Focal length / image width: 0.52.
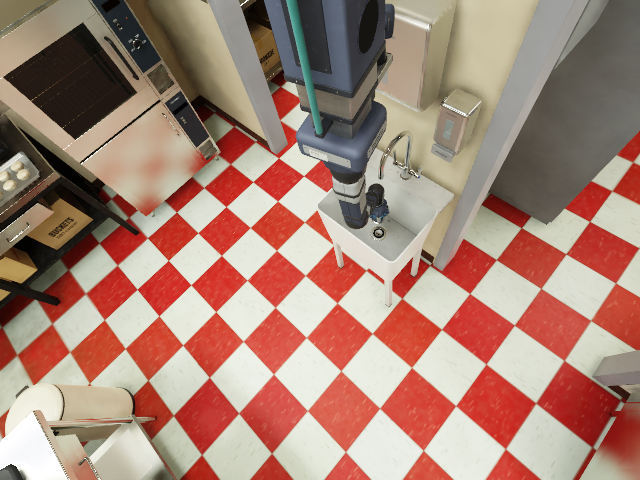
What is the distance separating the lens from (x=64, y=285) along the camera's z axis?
2.716 metres

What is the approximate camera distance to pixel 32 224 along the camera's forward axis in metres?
2.136

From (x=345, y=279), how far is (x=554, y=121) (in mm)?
1490

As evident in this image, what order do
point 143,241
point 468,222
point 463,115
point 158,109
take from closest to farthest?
point 463,115
point 468,222
point 158,109
point 143,241

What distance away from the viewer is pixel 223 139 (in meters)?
3.128

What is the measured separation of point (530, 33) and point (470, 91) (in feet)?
0.881

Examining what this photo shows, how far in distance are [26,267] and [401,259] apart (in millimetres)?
2506

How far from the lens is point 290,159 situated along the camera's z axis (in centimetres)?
291.4

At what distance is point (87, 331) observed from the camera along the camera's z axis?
251.7 cm

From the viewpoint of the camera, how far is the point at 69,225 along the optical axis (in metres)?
2.428

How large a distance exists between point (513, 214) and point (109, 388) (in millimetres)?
2900

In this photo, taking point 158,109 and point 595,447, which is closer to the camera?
point 595,447

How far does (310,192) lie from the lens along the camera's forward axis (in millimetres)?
2741

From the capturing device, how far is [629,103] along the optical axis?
1469 mm

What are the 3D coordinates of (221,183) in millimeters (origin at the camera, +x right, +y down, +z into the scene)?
(-835, -479, 2915)

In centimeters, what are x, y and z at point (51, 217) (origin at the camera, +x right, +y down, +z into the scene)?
(-179.8, -15.1, 230.3)

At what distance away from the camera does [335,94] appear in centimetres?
65.3

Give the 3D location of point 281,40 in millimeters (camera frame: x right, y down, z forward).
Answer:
(-68, -352, 606)

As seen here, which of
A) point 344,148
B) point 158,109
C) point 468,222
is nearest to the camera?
point 344,148

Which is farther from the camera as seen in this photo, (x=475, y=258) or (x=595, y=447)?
(x=475, y=258)

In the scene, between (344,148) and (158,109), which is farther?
(158,109)

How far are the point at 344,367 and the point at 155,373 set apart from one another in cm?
127.2

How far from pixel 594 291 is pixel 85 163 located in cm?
324.9
